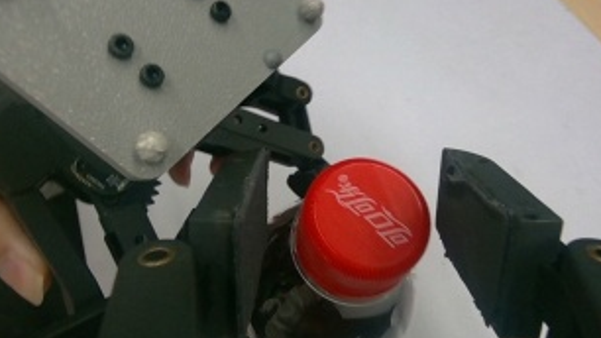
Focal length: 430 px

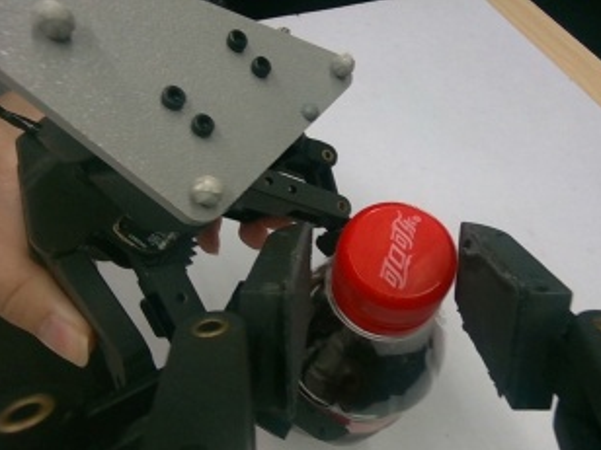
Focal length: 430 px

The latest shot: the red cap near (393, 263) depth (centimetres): 11.1
